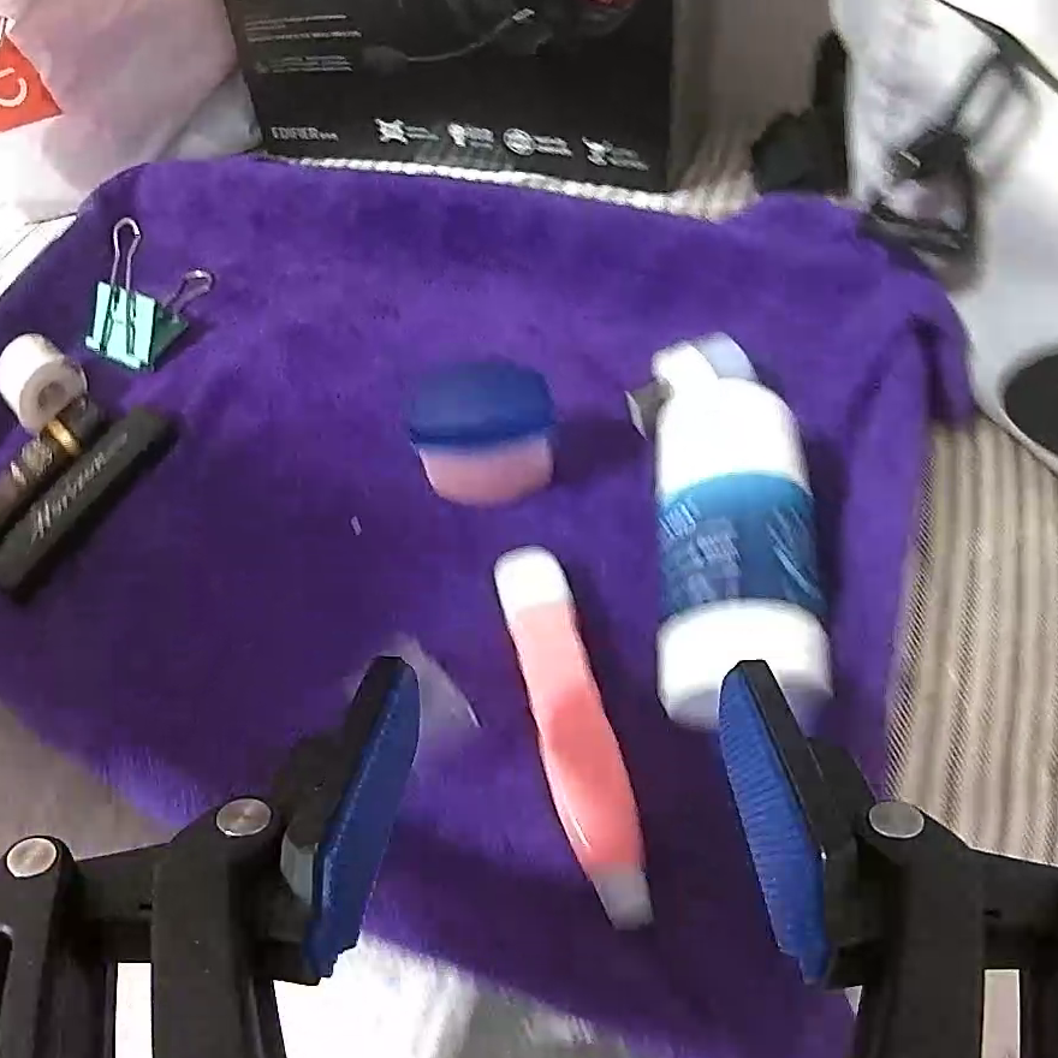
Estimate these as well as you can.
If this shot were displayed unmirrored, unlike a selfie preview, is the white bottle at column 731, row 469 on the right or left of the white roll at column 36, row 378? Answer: Right.
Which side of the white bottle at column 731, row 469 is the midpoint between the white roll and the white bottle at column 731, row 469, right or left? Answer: Left.
